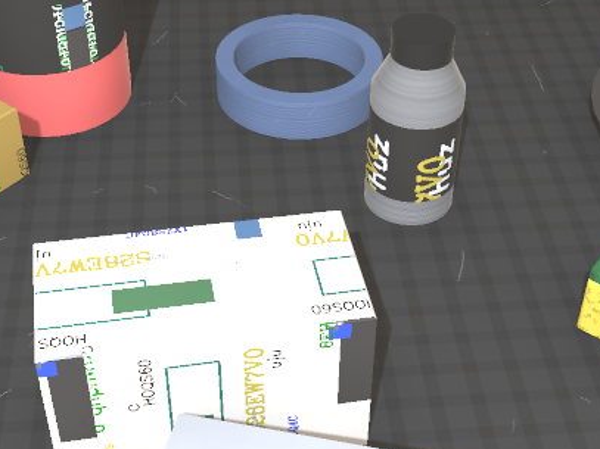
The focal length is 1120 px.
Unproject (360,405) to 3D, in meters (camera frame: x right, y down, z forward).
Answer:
(0.024, 0.073, 0.446)

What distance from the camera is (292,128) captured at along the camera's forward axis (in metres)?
0.625

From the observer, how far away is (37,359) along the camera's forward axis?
0.398 meters

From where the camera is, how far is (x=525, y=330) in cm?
51.6

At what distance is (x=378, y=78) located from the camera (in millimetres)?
541

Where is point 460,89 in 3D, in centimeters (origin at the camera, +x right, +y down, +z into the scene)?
(7.7, -6.5, 53.7)

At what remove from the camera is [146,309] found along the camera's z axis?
0.417 meters

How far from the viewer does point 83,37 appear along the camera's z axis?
0.600m

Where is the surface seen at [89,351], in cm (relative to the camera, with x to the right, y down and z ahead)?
(-7.5, 4.5, 40.1)

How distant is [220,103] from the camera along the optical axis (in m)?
0.654

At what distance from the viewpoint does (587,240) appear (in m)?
0.565

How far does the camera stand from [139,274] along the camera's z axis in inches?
17.00
